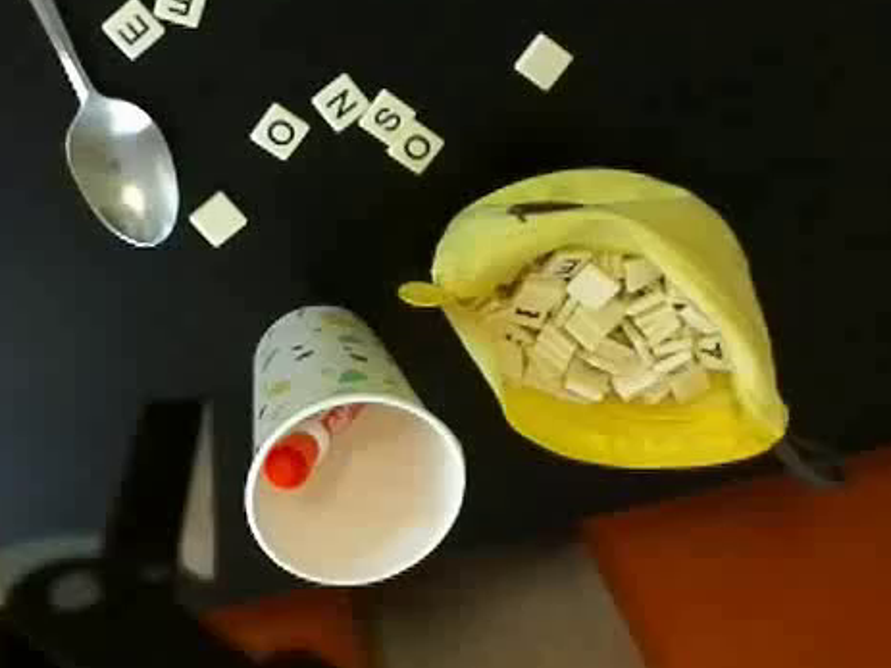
Teleop here, how wide is the yellow bag so I can set the jaws?
(A) 3.3 inches (B) 7.7 inches (C) 5.0 inches (D) 11.7 inches
-> C
Calculate the distance from the yellow bag near (641, 437) to the metal spoon near (124, 164).
(A) 22.9 inches (B) 10.7 inches (C) 48.9 inches (D) 104.2 inches
-> B
Let me know the depth of the yellow bag.
(A) 12.1 inches (B) 26.1 inches
-> B
What's the z-distance of the metal spoon from the camera?
(A) 10.2 inches (B) 23.4 inches (C) 15.5 inches (D) 35.4 inches
-> B
What's the camera depth reading for the paper cup?
(A) 24.0 inches (B) 34.4 inches
-> A
